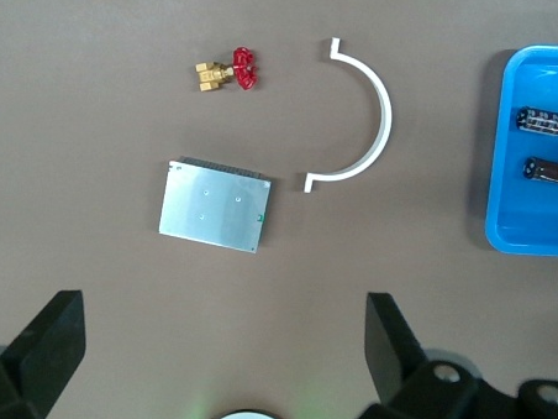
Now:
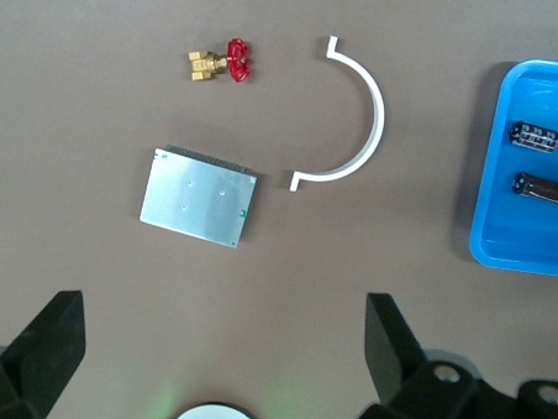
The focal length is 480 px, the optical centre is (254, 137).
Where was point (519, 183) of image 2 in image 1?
[529, 168]
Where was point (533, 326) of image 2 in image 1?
[556, 309]
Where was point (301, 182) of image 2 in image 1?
[315, 183]
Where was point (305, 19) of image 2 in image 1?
[307, 23]
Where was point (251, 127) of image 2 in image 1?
[261, 133]
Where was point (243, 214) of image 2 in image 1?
[260, 219]
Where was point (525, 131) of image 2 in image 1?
[531, 116]
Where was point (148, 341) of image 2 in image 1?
[175, 352]
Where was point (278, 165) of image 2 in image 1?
[291, 167]
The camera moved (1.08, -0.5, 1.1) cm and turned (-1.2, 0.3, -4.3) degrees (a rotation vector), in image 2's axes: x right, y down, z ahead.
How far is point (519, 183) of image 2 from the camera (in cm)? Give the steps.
Same point in image 1: (529, 168)
Lens distortion: small
With the camera's turn undone = (529, 168) rotated by (1.2, -0.3, 4.3) degrees = (523, 178)
Parallax in y = 178 - 183 = -5 px, too small to triangulate
Depth: about 59.6 cm
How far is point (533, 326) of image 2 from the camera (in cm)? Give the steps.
Same point in image 1: (556, 309)
Lens distortion: small
With the camera's turn undone = (556, 309) rotated by (1.2, -0.3, 4.3) degrees = (537, 319)
Parallax in y = 319 - 326 = -7 px, too small to triangulate
Depth: about 64.9 cm
